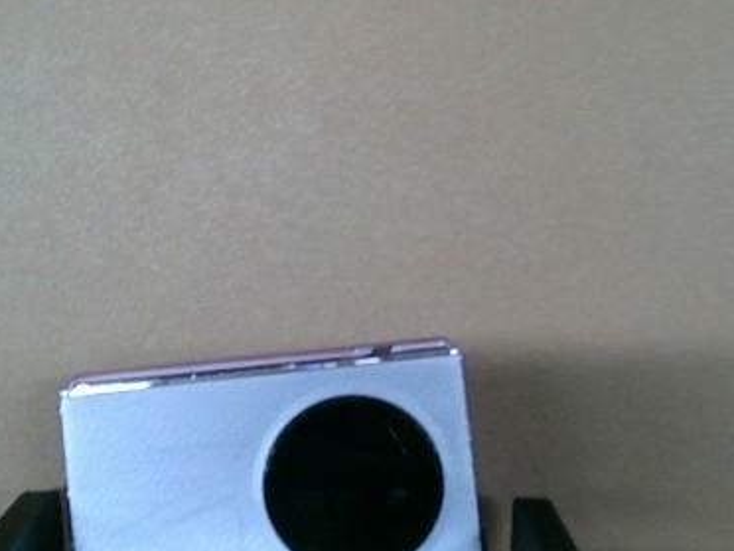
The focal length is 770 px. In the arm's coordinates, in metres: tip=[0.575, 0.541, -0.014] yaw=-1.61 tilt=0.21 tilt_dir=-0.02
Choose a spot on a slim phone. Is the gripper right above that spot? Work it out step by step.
Slim phone: pixel (281, 542)
Where the gripper would land: (294, 516)
Error right in the picture ~ 0.000 m
Error up in the picture ~ 0.004 m
Picture right, in the arm's axes = (cos(yaw), sin(yaw)) = (cos(-1.61), sin(-1.61)) = (-0.039, -0.999)
Picture up, in the arm's axes = (-sin(yaw), cos(yaw)) = (0.999, -0.039)
Move = error right * picture right + error up * picture up = 0.000 * (-0.039, -0.999) + 0.004 * (0.999, -0.039) = (0.004, 0.000) m
Target = tip + move = (0.575, 0.541) + (0.004, 0.000) = (0.579, 0.541) m
Length of the move = sqrt(0.004**2 + 0.000**2) = 0.004 m
Lined up (within 0.02 m)? 0.004 < 0.02, so yes
